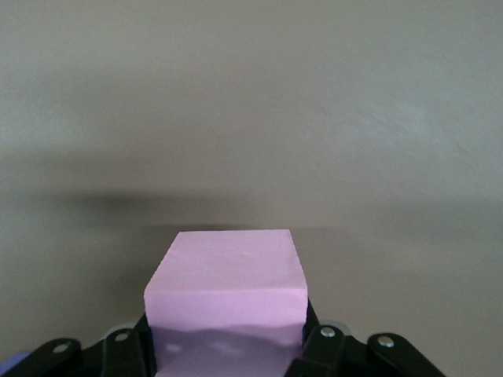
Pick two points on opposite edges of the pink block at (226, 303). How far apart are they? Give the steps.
True size ≈ 6.0 cm
Edge pixels: (145, 303), (306, 303)
Size in the image = 306 − 145 = 161 px
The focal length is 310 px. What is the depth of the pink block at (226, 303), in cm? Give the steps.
Depth = focal length × true size / size in the image = 310 × 6.0 / 161 = 11.6 cm
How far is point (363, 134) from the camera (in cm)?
23.6
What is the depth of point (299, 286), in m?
0.112
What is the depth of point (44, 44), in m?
0.240
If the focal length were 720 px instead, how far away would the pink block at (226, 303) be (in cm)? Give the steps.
Depth = focal length × true size / size in the image = 720 × 6.0 / 161 = 26.8 cm
